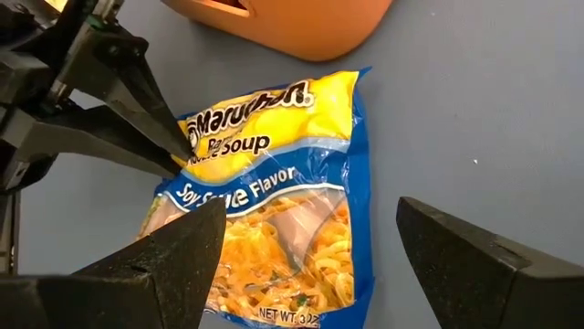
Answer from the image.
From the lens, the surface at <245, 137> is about 14.2 cm away.
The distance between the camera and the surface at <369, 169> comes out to 13.0 cm.
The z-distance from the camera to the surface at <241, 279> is 12.4 cm.
